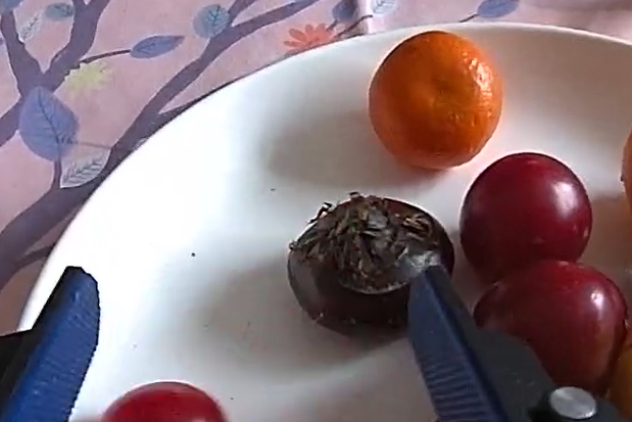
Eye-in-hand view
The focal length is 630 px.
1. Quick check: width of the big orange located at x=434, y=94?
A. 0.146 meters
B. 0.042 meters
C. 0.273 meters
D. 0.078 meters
B
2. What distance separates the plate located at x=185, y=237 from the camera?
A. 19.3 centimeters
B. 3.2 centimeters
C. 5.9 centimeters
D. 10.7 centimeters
A
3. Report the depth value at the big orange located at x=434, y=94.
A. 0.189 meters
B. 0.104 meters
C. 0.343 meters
A
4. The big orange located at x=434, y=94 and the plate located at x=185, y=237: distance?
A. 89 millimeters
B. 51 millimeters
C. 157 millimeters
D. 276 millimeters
A
